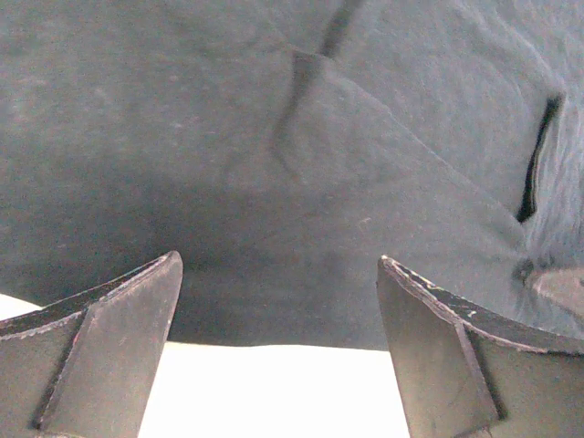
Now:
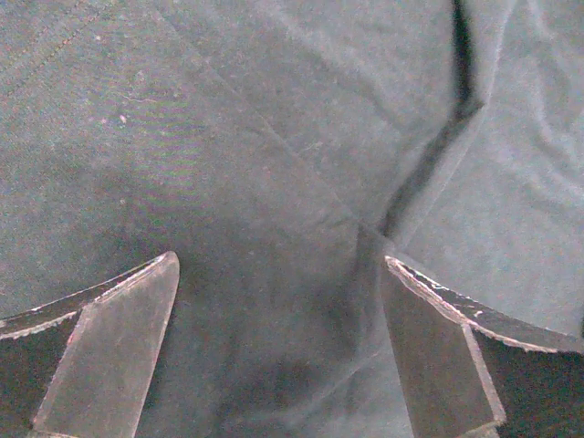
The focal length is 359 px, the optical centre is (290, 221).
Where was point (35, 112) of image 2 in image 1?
out of view
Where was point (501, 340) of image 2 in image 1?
on the gripper
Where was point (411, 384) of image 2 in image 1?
on the gripper
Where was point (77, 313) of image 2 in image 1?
on the gripper
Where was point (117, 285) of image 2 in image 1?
on the gripper
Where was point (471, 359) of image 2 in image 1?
on the gripper
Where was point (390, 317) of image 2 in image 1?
on the gripper
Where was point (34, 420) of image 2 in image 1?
on the gripper
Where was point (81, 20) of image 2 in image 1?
out of view
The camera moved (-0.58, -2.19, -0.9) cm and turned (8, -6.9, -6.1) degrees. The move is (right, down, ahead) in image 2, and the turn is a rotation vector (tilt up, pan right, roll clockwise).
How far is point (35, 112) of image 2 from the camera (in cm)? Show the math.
Match in image 1: out of view, so can't triangulate
Depth by eye ≈ 13.1 cm
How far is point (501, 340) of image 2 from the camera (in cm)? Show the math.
Match in image 1: it moves with the camera, so can't triangulate
Depth by eye ≈ 6.6 cm
